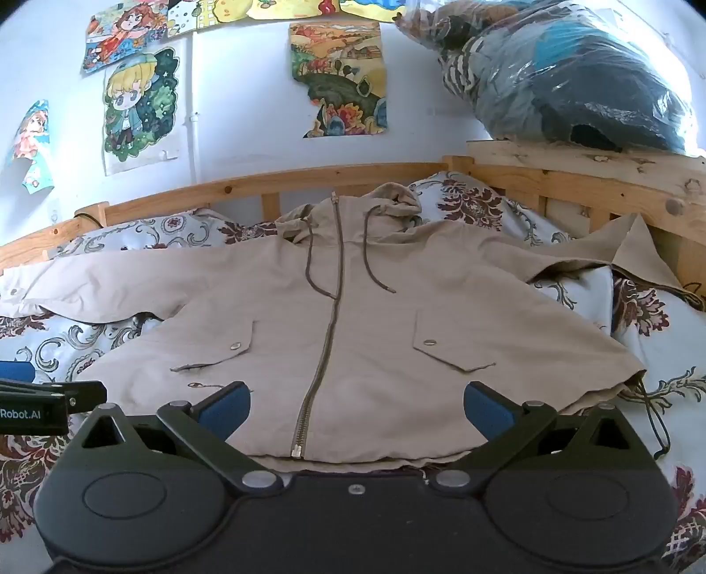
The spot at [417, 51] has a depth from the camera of 29.7 inches.
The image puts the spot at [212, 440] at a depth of 2.6 inches.
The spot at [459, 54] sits 22.7 inches from the camera.
